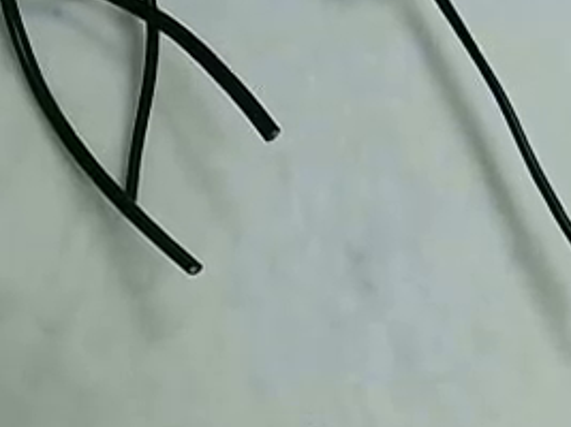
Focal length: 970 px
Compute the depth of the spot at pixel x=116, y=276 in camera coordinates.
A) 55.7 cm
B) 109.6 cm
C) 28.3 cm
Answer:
C
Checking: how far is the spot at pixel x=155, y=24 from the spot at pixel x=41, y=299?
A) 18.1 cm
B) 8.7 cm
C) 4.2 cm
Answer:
B
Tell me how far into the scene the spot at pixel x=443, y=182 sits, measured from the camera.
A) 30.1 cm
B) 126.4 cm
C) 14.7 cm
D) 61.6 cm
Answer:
A
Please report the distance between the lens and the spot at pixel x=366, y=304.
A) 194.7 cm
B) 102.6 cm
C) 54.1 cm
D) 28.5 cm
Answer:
D
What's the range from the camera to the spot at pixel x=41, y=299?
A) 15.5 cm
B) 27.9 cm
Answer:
B
